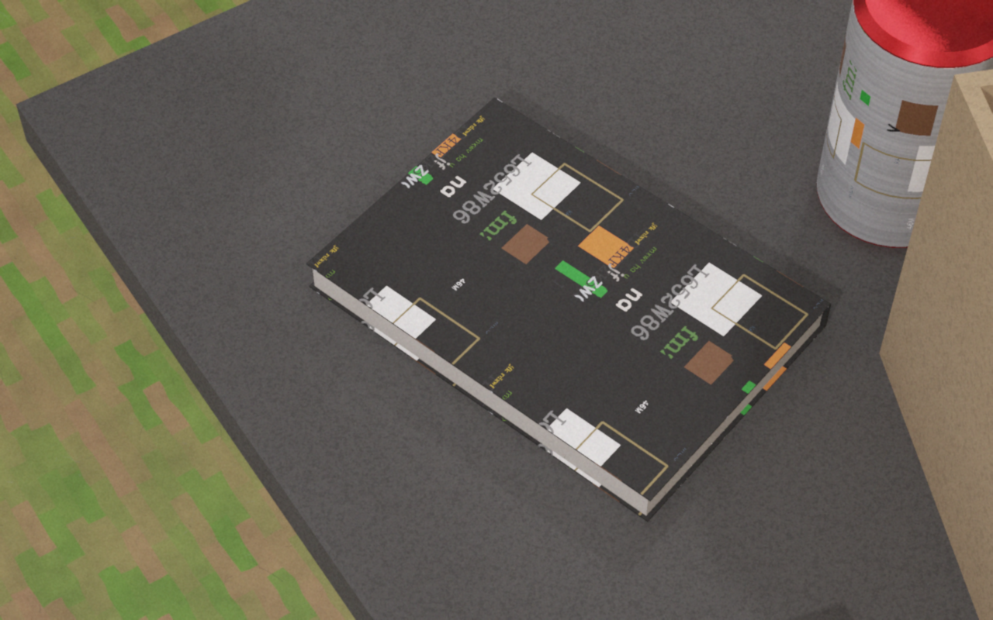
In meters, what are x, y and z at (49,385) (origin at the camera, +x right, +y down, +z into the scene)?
(-0.434, 0.073, 1.914)

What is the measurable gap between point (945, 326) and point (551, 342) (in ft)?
0.534

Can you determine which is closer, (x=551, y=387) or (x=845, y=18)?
(x=551, y=387)

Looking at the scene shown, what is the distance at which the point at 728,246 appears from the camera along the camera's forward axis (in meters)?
0.846

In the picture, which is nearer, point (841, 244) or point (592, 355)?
point (592, 355)

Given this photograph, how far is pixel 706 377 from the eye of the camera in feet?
2.642

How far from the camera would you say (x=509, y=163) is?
874 millimetres

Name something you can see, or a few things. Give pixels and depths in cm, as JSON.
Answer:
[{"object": "book", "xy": [570, 304], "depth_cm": 82.7}]

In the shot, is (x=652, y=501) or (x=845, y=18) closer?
(x=652, y=501)

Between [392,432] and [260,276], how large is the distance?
101 millimetres

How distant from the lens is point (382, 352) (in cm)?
83.3

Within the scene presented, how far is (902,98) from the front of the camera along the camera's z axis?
78.9 cm

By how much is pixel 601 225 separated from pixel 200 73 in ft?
0.703

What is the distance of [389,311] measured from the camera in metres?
0.825

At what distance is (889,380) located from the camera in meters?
0.825

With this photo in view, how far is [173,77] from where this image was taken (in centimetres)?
92.8

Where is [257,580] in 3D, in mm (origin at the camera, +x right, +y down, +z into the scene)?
(-217, 245, 1786)

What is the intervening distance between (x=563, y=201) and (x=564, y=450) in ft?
0.405
